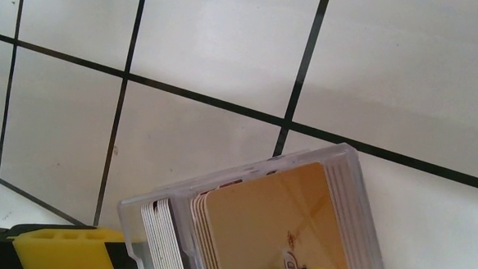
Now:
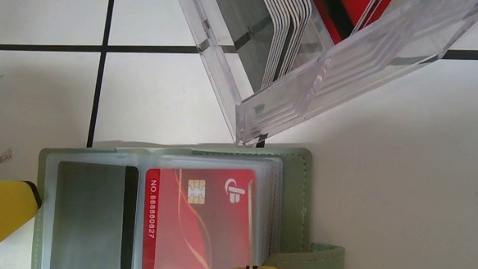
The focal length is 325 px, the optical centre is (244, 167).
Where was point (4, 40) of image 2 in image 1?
[13, 181]
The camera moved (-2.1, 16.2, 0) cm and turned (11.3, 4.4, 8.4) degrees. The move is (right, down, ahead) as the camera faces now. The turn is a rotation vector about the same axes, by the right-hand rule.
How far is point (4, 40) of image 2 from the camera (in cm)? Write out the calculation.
Same point in image 1: (13, 181)
Lens distortion: small
Corrected for the turn = (13, 181) rotated by (-11.3, -4.4, -8.4) degrees = (-27, 289)
Disparity in y = 289 - 40 = 249 px
Pixels from centre = 289 - 167 = 122 px
Depth = (focal length * move down - pixels from centre * move ahead) / disparity = (325 * 16.2 - 122 * 0) / 249 = (5265 - 0) / 249 = 5265 / 249 = 21.1 cm
